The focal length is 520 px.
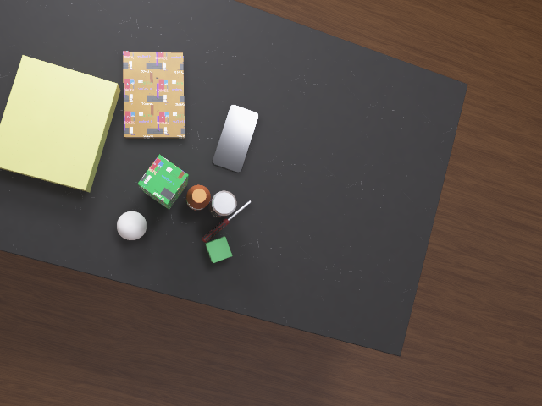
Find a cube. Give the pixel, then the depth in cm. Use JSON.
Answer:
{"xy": [218, 249], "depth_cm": 117.7}

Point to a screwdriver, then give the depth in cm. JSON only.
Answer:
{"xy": [221, 225], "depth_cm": 121.4}

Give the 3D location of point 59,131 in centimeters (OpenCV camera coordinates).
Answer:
(-45.5, -15.4, 112.4)

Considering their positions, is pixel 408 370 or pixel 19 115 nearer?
pixel 19 115

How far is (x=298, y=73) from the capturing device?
1284 millimetres

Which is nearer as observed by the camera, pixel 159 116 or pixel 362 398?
pixel 159 116

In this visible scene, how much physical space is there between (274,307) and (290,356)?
1.02 meters

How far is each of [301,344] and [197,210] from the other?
1.18 meters

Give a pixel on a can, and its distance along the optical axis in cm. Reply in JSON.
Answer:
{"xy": [222, 204], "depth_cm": 109.8}

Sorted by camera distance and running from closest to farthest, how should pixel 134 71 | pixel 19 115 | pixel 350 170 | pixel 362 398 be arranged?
pixel 19 115, pixel 134 71, pixel 350 170, pixel 362 398

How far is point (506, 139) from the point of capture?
7.924 feet

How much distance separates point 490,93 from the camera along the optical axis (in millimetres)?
2416

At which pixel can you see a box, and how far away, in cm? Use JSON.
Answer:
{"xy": [56, 123], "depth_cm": 112.3}

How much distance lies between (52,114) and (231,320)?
126.3 cm

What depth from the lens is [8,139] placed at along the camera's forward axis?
3.623ft

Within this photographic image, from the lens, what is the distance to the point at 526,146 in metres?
2.43

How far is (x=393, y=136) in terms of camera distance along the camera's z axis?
1.32m

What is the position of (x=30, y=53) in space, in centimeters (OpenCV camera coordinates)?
(-54.4, -33.8, 117.7)

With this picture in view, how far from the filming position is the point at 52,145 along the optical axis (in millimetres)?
1119

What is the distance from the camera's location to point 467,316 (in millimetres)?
2328

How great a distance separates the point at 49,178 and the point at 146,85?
300 mm
